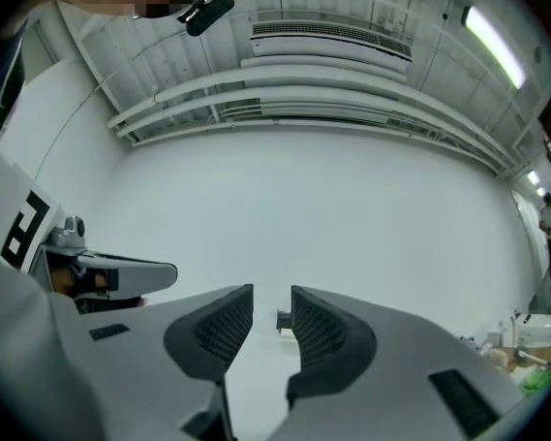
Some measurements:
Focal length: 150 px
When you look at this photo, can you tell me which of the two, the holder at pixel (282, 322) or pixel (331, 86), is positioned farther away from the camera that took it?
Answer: pixel (331, 86)
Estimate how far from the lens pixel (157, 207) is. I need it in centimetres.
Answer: 90.6
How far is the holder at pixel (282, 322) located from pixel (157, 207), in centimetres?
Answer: 109.7
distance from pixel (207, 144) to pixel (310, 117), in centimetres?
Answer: 97.6
